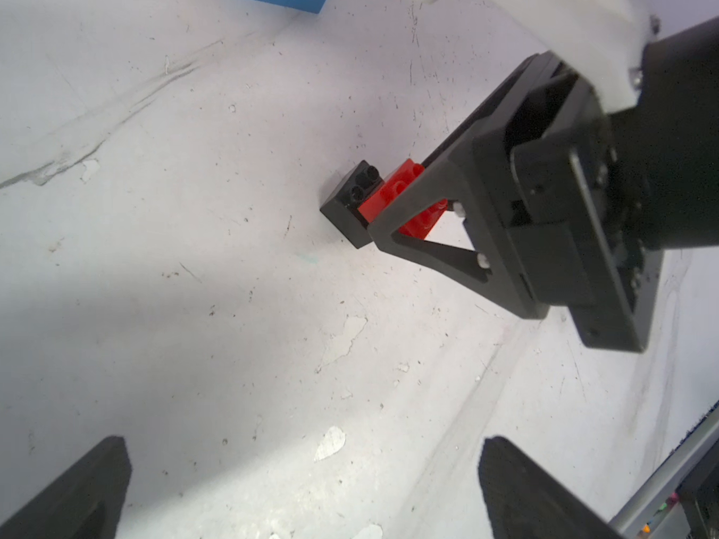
The surface at <271, 282> or the surface at <167, 346>, farther from camera? Answer: the surface at <271, 282>
The surface at <289, 413> or the surface at <401, 54>, farther from camera? Answer: the surface at <401, 54>
The surface at <494, 353> or the surface at <252, 84>, farther from camera? Answer: the surface at <494, 353>
how far away is the surface at <591, 457> from the camera in this shot
(Unit: mm) Answer: 282 mm
How far apart, point to point, are the surface at <252, 84> and the surface at <167, 346> in mm? Answer: 139 mm
